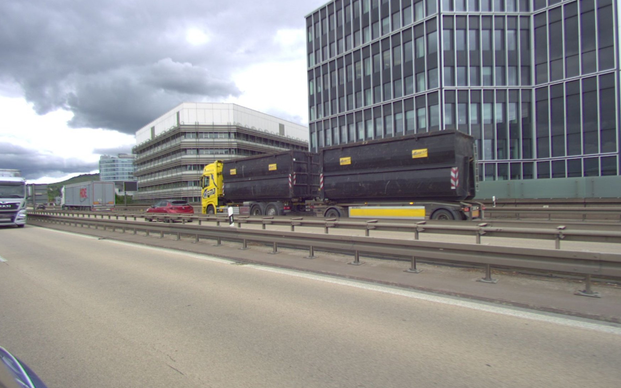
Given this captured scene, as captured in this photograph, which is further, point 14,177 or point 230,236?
point 14,177

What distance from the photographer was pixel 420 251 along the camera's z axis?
634 centimetres

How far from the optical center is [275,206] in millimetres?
19570

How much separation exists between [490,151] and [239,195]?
14.3 m

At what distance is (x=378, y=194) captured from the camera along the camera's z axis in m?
15.4

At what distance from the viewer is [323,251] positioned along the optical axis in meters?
9.28

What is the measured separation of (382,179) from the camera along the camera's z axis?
15164 millimetres

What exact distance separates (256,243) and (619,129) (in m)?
42.8

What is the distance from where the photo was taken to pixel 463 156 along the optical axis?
1293cm

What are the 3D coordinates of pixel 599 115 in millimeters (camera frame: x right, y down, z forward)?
(30461, -8018, 37862)

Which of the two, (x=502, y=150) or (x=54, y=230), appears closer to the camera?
(x=502, y=150)

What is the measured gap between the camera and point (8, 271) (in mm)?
8263

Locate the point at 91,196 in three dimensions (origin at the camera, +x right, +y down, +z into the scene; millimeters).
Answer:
(-25846, 311, 41853)

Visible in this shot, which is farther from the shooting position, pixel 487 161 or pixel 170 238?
pixel 170 238

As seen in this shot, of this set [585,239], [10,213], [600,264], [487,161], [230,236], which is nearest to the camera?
[600,264]

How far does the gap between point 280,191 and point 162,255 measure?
31.0 ft

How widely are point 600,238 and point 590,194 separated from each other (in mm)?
13989

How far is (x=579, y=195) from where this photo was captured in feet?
57.7

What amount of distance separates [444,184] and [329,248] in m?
7.54

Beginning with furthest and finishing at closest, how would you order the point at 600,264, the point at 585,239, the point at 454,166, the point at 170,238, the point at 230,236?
the point at 170,238 → the point at 454,166 → the point at 230,236 → the point at 585,239 → the point at 600,264

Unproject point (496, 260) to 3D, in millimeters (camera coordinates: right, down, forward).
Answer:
(2919, 1012, 5593)

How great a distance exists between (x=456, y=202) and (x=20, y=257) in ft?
48.1

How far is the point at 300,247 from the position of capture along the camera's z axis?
9.70 meters
